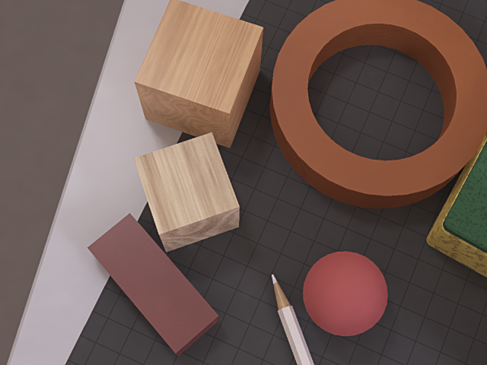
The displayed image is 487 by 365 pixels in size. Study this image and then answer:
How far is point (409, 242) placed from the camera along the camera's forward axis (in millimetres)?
390

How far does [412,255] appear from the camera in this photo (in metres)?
0.39

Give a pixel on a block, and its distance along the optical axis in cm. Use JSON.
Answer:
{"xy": [154, 284], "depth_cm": 36.5}

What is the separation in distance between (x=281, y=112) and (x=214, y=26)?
0.177 feet

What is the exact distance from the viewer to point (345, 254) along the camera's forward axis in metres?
0.36

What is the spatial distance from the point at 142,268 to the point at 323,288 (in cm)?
8.7

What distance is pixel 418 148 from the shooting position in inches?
15.96

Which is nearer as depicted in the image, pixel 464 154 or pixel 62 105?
pixel 464 154

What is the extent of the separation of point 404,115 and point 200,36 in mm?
120

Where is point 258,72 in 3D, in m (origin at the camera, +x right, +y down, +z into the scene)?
(0.008, -0.060, 0.414)

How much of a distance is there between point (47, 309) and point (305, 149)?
15.0 centimetres

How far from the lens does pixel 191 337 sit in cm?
35.8

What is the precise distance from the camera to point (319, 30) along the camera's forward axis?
1.307 ft

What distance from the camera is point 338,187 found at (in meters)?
0.38

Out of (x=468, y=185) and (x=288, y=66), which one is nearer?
(x=468, y=185)

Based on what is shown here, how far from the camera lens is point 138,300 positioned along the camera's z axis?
0.36 meters

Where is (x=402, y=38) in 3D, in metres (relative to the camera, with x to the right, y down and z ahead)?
(0.085, -0.077, 0.409)

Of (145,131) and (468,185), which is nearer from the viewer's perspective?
(468,185)
